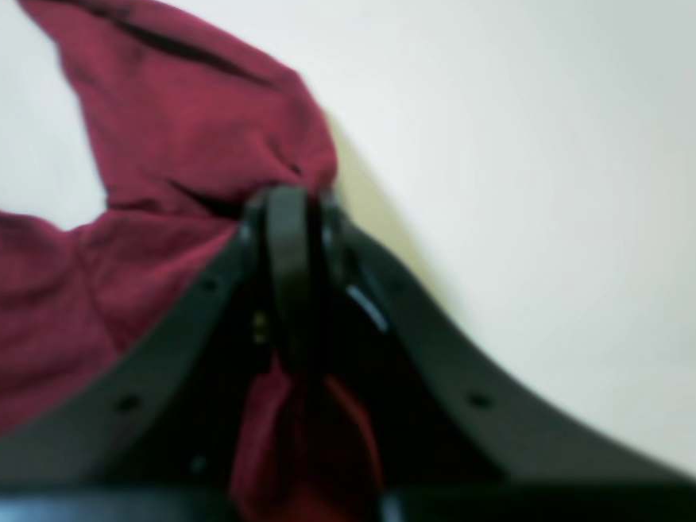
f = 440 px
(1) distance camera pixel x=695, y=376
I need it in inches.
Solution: Approximately 5.9 inches
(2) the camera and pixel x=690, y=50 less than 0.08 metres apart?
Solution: No
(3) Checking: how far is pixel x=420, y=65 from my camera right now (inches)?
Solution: Approximately 7.8 inches
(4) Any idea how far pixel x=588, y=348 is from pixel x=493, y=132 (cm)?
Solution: Approximately 9.0 centimetres
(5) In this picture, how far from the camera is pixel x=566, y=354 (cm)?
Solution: Approximately 15.6 centimetres
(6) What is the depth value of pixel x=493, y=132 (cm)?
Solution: Approximately 18.4 centimetres
